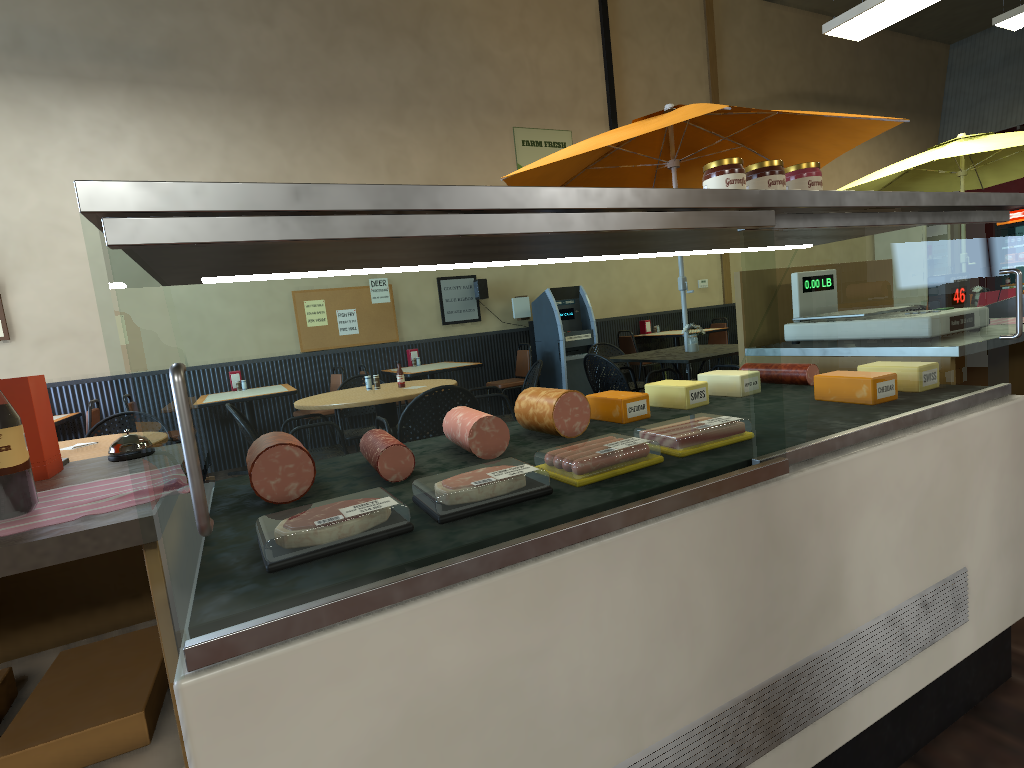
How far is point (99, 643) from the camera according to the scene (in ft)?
3.55

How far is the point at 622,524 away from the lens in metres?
0.79

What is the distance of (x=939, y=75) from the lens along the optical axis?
10418 mm

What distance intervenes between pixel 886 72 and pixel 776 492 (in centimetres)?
1215.2

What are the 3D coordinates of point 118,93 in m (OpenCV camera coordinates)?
(-3.436, -2.537, 4.734)

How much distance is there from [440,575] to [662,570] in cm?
36.1

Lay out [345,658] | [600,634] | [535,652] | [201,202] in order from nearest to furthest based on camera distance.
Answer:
1. [201,202]
2. [345,658]
3. [535,652]
4. [600,634]

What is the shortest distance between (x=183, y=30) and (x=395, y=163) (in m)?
2.13

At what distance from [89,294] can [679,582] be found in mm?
5622

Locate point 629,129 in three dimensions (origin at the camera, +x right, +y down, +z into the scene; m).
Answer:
(0.769, -1.665, 3.546)

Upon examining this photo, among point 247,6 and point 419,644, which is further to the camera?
point 247,6

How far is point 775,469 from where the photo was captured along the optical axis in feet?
3.08

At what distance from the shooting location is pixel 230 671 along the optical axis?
0.57 meters

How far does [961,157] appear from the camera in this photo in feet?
18.84

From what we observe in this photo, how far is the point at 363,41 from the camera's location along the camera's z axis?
18.475 feet

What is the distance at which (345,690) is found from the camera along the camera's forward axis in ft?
2.04

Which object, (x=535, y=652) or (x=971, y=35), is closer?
(x=535, y=652)

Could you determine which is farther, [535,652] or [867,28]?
[867,28]

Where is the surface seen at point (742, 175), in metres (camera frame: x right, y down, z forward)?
(0.619, -0.560, 1.457)

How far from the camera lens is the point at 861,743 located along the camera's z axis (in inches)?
45.85

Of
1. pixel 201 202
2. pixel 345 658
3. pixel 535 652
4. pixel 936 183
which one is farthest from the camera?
pixel 936 183

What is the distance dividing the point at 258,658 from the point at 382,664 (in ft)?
0.45

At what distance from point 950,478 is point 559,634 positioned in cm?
101.8
